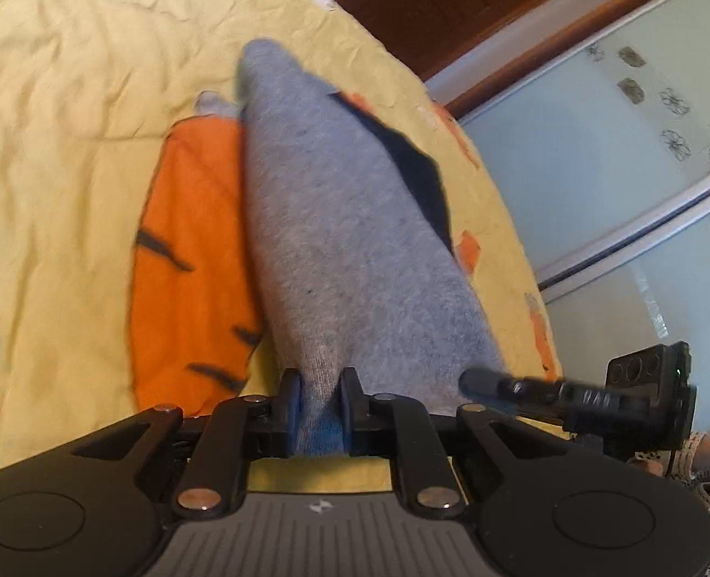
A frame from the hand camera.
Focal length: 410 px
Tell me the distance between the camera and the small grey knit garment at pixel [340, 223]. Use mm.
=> 200 millimeters, roughly.
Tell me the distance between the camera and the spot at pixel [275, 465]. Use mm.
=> 159 millimeters, roughly.
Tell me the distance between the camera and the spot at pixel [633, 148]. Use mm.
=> 1001 millimeters, roughly.
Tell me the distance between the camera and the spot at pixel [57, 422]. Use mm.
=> 99 millimeters, roughly.
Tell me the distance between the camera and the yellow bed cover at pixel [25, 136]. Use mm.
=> 119 millimeters, roughly.
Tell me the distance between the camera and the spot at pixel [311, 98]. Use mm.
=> 244 millimeters, roughly.
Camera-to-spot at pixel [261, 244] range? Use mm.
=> The camera is 183 millimeters from the spot at pixel [261, 244].
